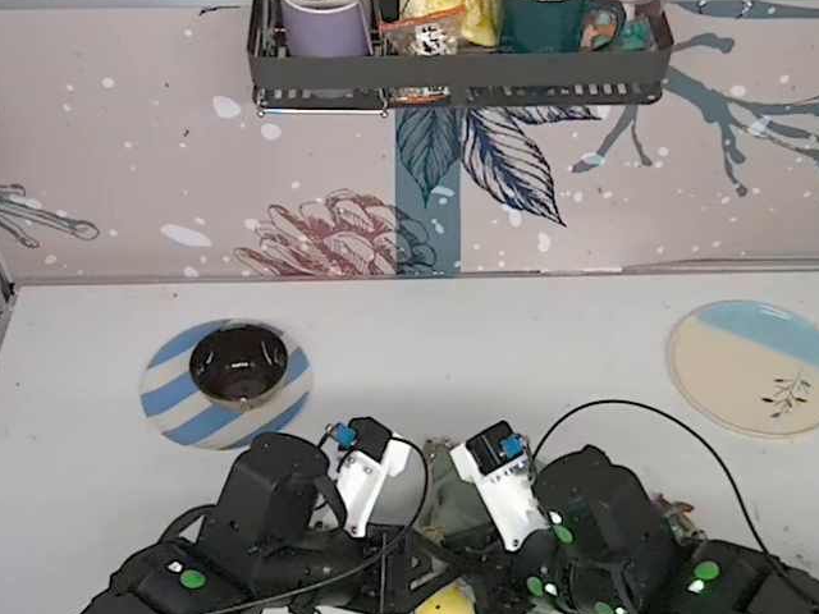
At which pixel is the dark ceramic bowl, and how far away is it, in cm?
(236, 363), 109.5 cm
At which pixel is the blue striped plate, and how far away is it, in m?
(213, 384), 1.091 m
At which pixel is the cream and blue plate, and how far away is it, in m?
(737, 363), 1.131 m
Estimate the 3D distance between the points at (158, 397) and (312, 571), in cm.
51.2
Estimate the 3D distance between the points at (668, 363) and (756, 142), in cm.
30.3
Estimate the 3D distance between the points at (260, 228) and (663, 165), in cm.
52.8
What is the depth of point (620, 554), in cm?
61.5
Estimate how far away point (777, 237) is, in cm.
126.4
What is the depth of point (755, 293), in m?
1.233
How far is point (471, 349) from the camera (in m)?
1.150
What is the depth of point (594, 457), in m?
0.640
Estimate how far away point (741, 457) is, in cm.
106.7
